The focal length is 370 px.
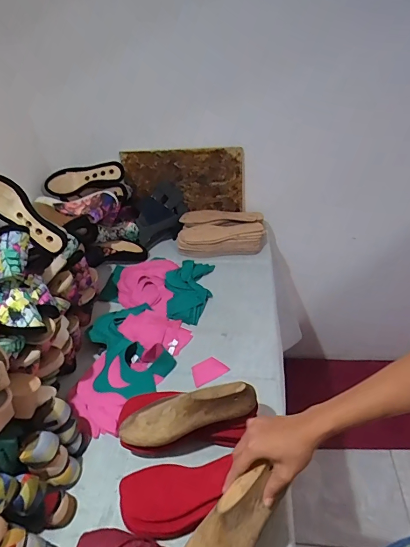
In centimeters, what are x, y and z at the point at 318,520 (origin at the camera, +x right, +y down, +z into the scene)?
(37.6, 81.4, 122.1)

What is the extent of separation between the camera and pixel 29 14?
0.785 m

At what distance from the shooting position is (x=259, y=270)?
41.07 inches

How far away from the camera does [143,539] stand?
558mm

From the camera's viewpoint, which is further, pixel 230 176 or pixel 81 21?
pixel 230 176

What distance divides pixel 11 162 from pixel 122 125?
17.08 inches

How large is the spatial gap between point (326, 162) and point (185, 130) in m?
0.374

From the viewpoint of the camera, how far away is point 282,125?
635 millimetres

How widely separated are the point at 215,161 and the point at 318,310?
66.6cm

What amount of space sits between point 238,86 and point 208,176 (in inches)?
21.70

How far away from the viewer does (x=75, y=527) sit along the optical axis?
609 mm

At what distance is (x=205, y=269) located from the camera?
1038mm

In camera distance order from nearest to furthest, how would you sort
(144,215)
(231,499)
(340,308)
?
1. (231,499)
2. (144,215)
3. (340,308)

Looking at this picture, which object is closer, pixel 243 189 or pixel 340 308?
pixel 243 189

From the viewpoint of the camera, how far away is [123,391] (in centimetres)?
78.1

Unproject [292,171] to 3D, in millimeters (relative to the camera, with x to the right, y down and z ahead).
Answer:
(195, -228, 827)

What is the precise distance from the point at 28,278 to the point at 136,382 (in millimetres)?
308

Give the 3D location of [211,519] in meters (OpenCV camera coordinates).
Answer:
(0.008, 0.304, 0.457)

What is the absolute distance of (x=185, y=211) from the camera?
1.188 metres

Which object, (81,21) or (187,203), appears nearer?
(81,21)

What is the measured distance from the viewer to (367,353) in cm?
154.1

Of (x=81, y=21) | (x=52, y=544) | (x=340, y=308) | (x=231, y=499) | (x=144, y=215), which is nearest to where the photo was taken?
(x=231, y=499)

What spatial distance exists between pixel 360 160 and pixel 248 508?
618 millimetres
